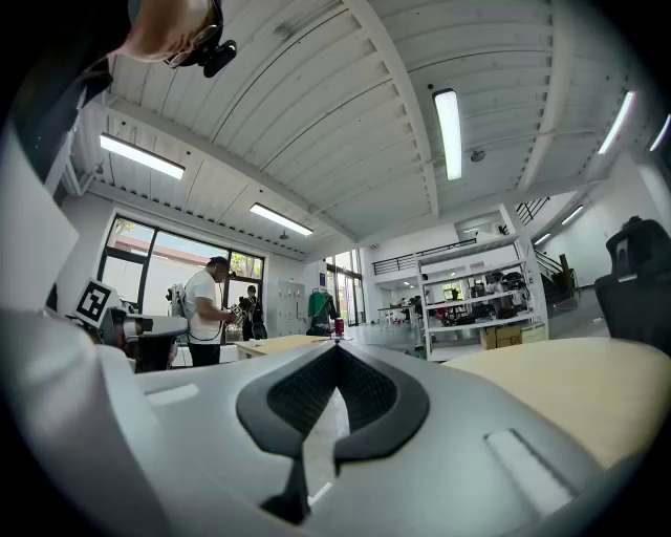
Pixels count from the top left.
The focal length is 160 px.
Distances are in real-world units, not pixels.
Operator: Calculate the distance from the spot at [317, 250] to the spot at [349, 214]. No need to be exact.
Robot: Roughly 185 cm in a straight line.
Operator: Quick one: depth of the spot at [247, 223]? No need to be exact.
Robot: That's 291 cm.
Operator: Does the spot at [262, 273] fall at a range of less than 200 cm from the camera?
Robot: no
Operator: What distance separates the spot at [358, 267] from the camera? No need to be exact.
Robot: Depth: 576 cm.
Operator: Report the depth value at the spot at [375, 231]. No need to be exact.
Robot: 360 cm or so.
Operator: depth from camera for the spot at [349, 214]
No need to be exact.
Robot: Roughly 295 cm from the viewpoint.
